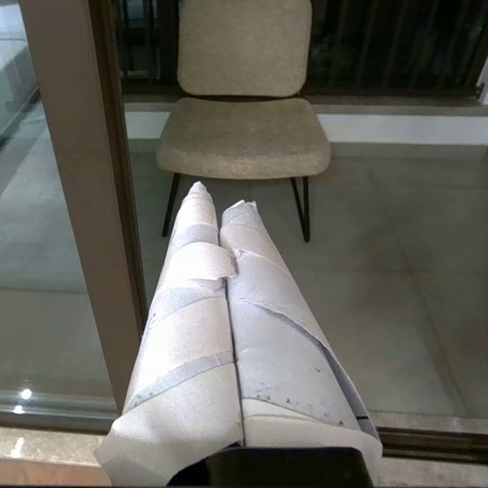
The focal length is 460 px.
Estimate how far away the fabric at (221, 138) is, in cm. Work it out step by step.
Physical span ≈ 63.4 cm
Endpoints: (160, 138), (326, 139)
Span in the image = √((326 − 160)² + (139 − 138)²) = 166 px
Distance = focal length × physical span / span in the image = 460 × 63.4 / 166 = 175.7 cm
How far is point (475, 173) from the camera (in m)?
2.205
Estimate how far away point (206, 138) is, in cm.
177.6
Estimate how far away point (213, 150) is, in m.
1.700
